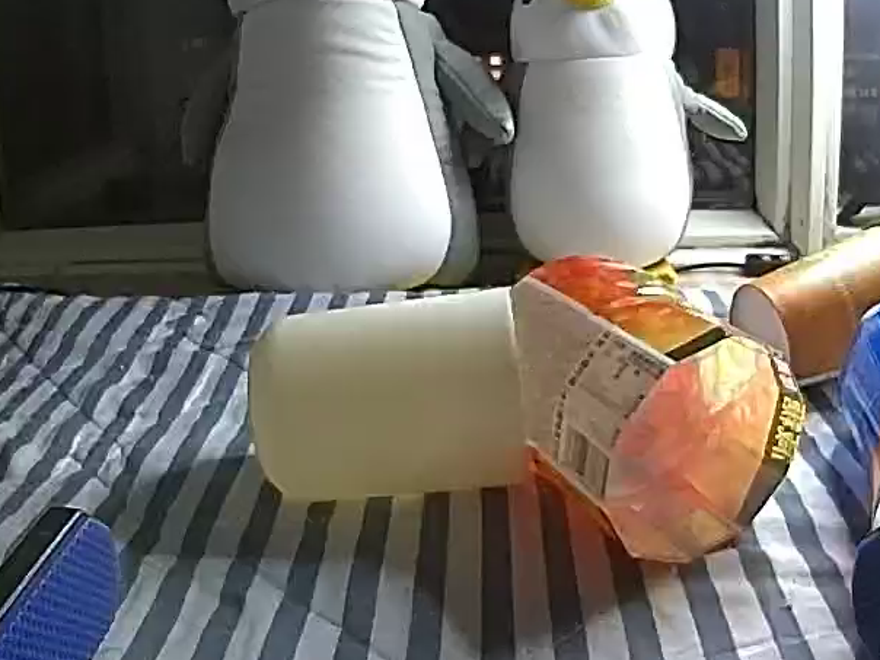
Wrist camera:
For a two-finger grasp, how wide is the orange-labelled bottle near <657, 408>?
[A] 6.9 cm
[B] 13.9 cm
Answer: [A]
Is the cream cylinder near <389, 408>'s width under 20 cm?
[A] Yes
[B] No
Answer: [A]
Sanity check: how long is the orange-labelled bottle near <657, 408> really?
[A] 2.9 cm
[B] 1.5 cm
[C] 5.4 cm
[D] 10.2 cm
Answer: [D]
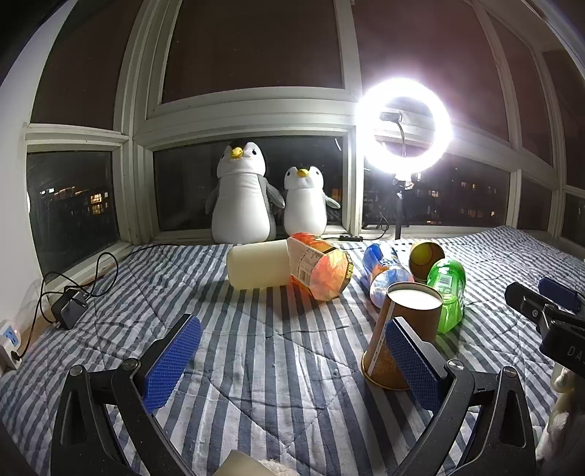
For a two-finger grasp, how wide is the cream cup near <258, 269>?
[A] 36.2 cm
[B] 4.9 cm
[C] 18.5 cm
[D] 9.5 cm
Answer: [D]
